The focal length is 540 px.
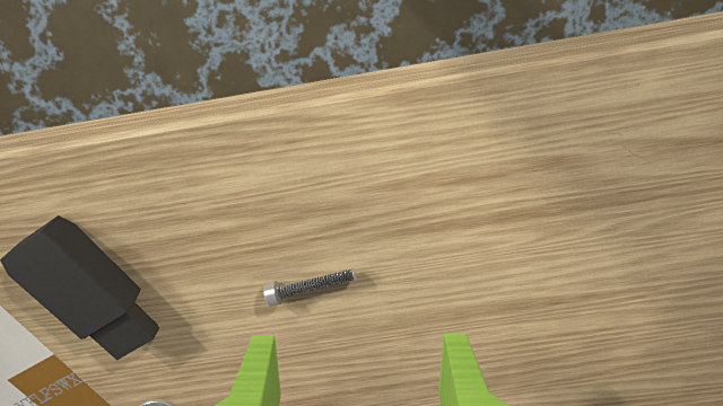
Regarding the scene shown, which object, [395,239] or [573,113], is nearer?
[573,113]

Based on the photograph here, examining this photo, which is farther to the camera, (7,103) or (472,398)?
(7,103)

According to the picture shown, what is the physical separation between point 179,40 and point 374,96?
2.691ft

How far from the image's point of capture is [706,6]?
34.69 inches

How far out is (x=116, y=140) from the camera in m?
0.187

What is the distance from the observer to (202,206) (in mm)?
199

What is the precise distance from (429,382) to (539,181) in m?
0.104

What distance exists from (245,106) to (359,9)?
74.8 centimetres

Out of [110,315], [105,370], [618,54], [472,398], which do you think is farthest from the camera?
[105,370]

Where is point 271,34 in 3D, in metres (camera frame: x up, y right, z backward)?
(0.282, -0.150, -0.898)

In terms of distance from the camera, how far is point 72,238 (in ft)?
0.641

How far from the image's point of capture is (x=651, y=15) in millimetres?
887

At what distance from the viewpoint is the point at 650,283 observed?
8.45 inches

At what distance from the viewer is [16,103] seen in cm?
94.8

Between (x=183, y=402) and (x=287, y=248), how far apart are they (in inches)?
3.77

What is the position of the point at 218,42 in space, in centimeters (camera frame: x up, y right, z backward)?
(27.1, -24.0, -90.3)

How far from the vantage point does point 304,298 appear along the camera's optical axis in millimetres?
217
